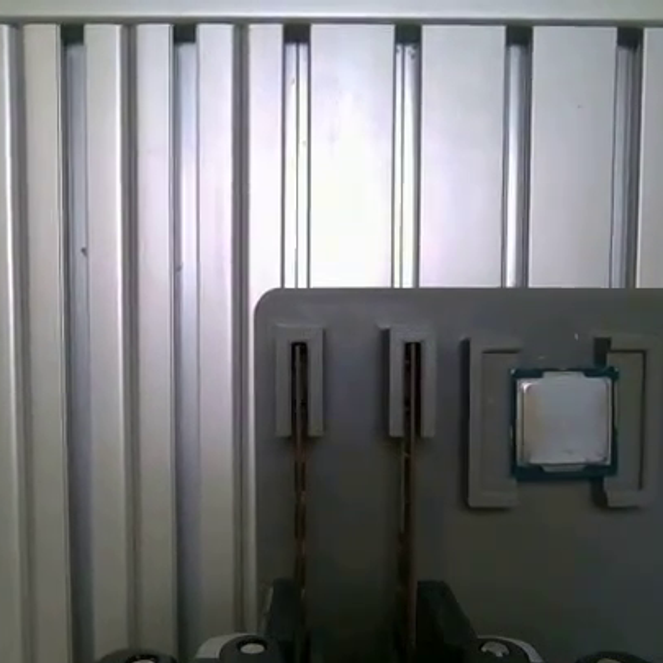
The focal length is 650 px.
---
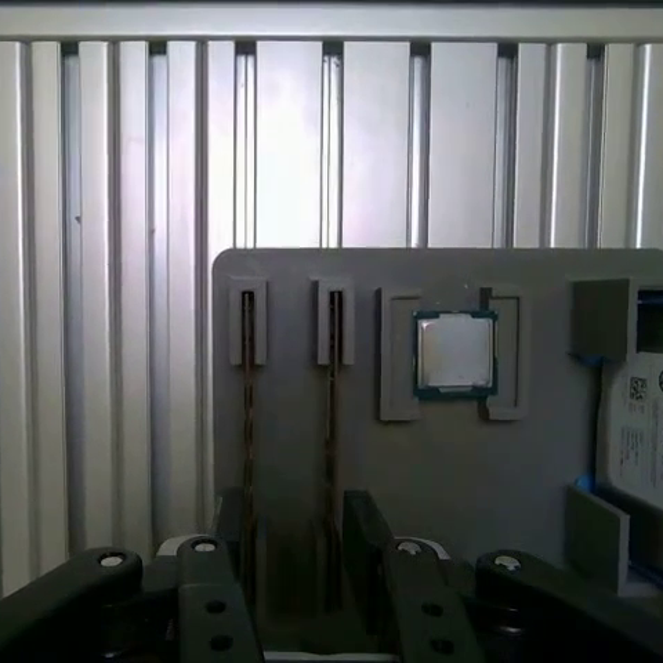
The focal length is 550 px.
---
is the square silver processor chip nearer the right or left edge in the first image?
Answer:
right
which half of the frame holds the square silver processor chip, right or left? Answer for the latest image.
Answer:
right
